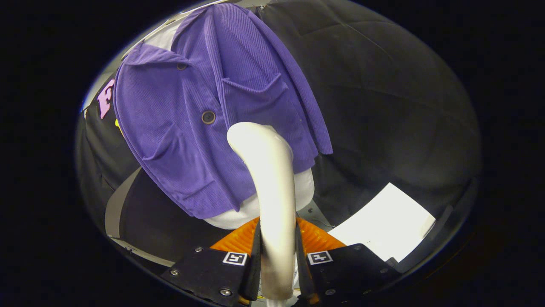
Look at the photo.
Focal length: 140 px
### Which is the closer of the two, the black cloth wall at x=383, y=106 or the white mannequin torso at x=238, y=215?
the white mannequin torso

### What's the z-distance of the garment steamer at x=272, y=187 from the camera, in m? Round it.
about 0.11 metres

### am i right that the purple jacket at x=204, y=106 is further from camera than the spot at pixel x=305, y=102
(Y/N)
N

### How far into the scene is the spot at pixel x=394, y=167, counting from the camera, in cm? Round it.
about 50 centimetres

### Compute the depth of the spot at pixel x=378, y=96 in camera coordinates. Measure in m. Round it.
about 0.40 metres

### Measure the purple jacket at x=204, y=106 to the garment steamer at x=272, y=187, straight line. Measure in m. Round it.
about 0.17 metres

